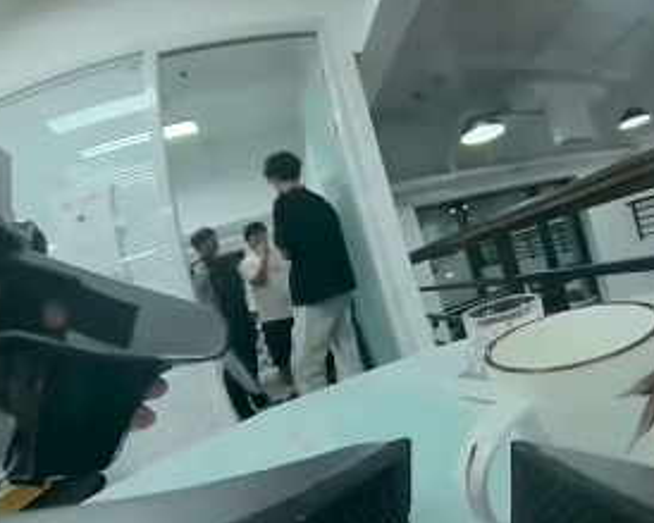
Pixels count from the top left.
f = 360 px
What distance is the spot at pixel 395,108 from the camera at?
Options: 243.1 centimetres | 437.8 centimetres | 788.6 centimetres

437.8 centimetres

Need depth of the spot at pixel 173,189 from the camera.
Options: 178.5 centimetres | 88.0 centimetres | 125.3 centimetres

178.5 centimetres

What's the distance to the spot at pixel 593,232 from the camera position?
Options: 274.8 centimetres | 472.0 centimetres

472.0 centimetres

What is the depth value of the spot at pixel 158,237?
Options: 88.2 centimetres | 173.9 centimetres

173.9 centimetres

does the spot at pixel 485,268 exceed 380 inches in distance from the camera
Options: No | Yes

No

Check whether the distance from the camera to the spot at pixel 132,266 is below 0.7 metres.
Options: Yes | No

No

